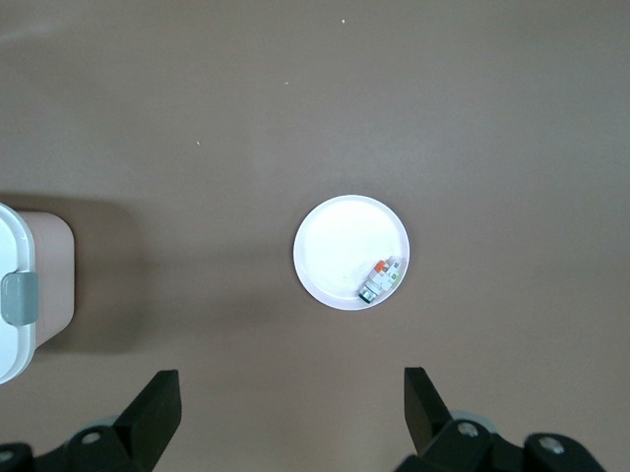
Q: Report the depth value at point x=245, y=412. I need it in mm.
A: Roughly 644 mm.
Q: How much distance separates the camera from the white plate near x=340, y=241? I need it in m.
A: 0.616 m.
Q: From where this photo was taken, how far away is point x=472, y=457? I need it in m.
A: Roughly 0.093 m from the viewpoint.
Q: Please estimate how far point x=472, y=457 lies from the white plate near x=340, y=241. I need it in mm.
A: I get 526 mm.
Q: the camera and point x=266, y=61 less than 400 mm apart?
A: Nope.
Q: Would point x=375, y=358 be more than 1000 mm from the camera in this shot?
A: Nope.
